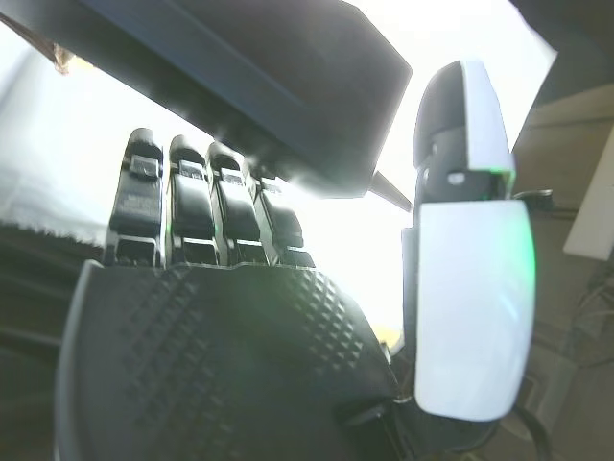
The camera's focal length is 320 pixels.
### Along the viewing direction, how far away is point column 63, row 133? Use centimetres.
36.9 cm.

### How long would a straight line from point column 571, row 40 to point column 90, row 158 be? Use centimetres.
87.5 cm.

### how about point column 571, row 40, is it farther than 100 cm from the camera
No.

### Guess how far point column 95, row 235 is from the lens. Use centimetres.
42.1 cm.

### Depth ordering question: point column 90, row 158 in front of point column 576, row 336 relative to the camera?
Yes.

### Estimate the distance between the camera and point column 578, row 190. Use centimetres.
157.6 cm.

